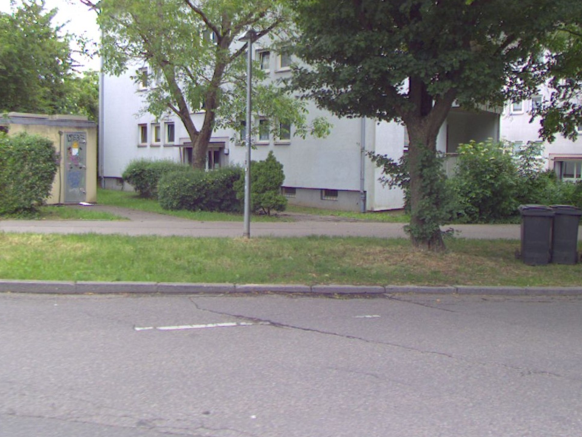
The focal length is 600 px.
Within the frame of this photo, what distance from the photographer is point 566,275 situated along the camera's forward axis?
30.4 ft

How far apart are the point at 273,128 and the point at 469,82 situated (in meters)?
11.0

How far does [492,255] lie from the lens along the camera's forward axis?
10068mm

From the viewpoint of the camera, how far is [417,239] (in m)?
9.85

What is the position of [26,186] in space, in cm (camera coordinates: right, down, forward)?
(-650, -74, 1397)

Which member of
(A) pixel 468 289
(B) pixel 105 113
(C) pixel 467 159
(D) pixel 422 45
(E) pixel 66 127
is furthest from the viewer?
(B) pixel 105 113

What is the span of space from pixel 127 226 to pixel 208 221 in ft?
8.03

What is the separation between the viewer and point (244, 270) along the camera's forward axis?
8.26 meters

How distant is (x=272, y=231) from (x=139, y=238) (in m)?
3.40

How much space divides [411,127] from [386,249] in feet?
6.17

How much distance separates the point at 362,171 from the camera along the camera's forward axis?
21.2 metres

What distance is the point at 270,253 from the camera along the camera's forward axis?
9089 mm

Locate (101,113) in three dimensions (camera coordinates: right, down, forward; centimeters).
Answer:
(-1050, -559, 3180)

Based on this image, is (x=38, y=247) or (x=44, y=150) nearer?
(x=38, y=247)

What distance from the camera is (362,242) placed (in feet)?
34.3

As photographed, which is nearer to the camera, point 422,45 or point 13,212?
point 422,45

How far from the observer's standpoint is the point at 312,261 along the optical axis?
880 cm

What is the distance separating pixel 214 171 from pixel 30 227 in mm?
8285

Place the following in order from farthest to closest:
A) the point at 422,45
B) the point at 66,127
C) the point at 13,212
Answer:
the point at 66,127 > the point at 13,212 > the point at 422,45

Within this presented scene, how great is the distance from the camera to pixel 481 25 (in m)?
8.88

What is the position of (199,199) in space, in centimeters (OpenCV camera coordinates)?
(-288, -55, 1845)

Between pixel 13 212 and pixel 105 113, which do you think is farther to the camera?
pixel 105 113

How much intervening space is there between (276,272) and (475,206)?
508 inches
